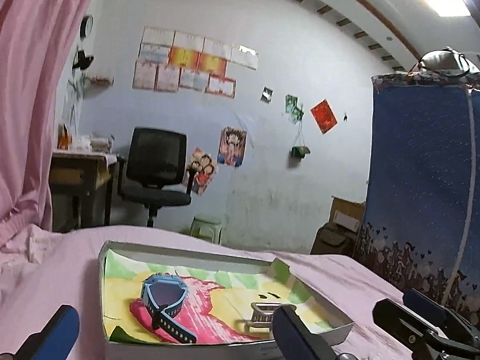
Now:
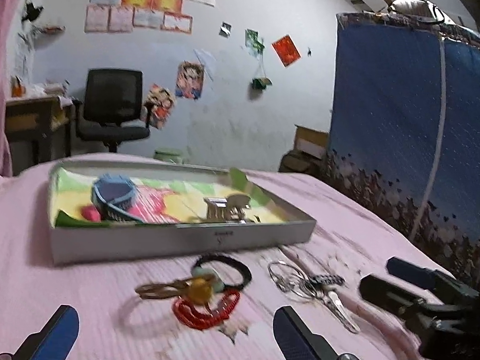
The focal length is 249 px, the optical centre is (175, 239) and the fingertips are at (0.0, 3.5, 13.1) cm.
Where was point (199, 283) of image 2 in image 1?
out of view
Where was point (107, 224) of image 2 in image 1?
[163, 343]
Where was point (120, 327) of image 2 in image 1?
out of view
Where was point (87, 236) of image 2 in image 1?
[143, 353]
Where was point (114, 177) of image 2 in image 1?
[165, 274]
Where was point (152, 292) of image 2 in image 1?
out of view
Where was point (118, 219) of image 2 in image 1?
[171, 329]
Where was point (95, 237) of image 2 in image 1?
[151, 354]
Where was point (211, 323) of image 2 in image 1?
out of view
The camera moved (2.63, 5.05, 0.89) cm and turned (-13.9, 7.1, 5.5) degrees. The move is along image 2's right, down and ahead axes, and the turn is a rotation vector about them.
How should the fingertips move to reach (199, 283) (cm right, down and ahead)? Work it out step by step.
Match in image 1: out of view, so can't triangulate
Depth by eye ≈ 16.7 cm
Right of the camera = (x - centre x) × depth / focal length = (199 - 175) × 16.7 / 249 = 1.6 cm
Down from the camera = (y - centre y) × depth / focal length = (283 - 239) × 16.7 / 249 = 3.0 cm
Offset = (right, down, depth) - fingertips = (1.6, 3.0, 16.7) - (0.0, 3.5, 13.1) = (1.6, -0.5, 3.6) cm
Is that point where the fingertips would close? no
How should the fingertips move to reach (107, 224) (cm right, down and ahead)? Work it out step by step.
Match in image 1: (163, 343)
Lens distortion: too large to triangulate
Depth by eye ≈ 18.9 cm
Right of the camera = (x - centre x) × depth / focal length = (107 - 175) × 18.9 / 249 = -5.2 cm
Down from the camera = (y - centre y) × depth / focal length = (224 - 239) × 18.9 / 249 = -1.1 cm
Offset = (right, down, depth) - fingertips = (-5.2, -1.1, 18.9) - (0.0, 3.5, 13.1) = (-5.2, -4.6, 5.8) cm
Is that point where the fingertips would close? no
